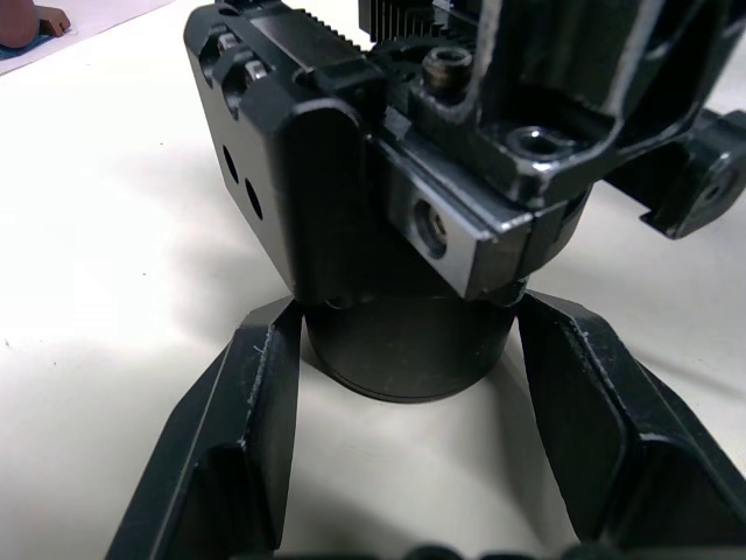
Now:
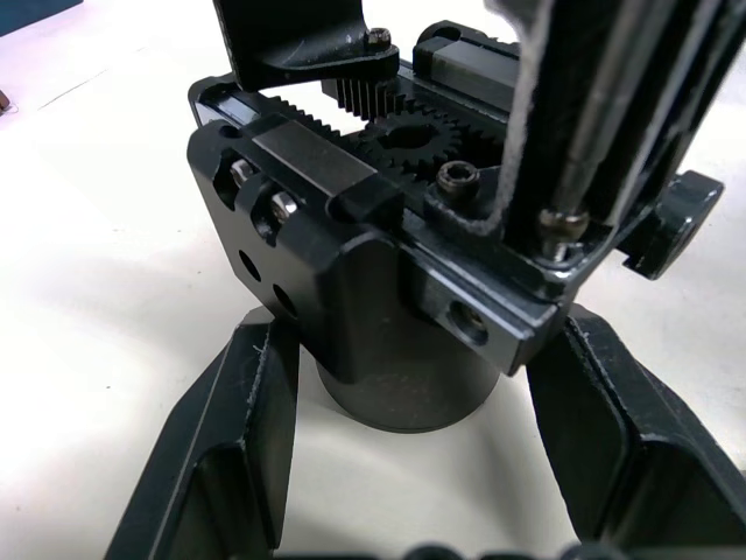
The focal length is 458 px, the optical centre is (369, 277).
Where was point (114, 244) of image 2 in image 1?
[157, 153]
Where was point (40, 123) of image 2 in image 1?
[97, 46]
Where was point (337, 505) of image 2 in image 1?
[344, 398]
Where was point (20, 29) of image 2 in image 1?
out of view
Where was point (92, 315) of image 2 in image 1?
[131, 210]
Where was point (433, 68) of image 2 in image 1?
moved
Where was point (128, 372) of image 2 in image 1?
[159, 261]
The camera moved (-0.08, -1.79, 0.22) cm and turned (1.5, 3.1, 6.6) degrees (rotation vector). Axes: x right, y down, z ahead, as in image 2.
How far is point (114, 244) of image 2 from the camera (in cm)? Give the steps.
In image 1: (157, 153)
Lens distortion: small
With the camera's turn undone = (157, 153) rotated by (-1.5, -3.1, -6.6) degrees = (115, 190)
Shift in y = 190 - 244 = -54 px
Pixels from centre = 190 - 277 = -87 px
Depth = (focal length * move down - pixels from centre * move ahead) / shift = (458 * (-1.79) - (-87) * 0.22) / (-54) = (-819.82 - (-19.14)) / (-54) = -800.68 / (-54) = 14.8 cm
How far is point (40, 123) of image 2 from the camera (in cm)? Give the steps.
In image 1: (97, 46)
Lens distortion: small
With the camera's turn undone = (97, 46) rotated by (-1.5, -3.1, -6.6) degrees = (41, 88)
Shift in y = 88 - 123 = -35 px
Pixels from centre = 88 - 277 = -189 px
Depth = (focal length * move down - pixels from centre * move ahead) / shift = (458 * (-1.79) - (-189) * 0.22) / (-35) = (-819.82 - (-41.58)) / (-35) = -778.24 / (-35) = 22.2 cm
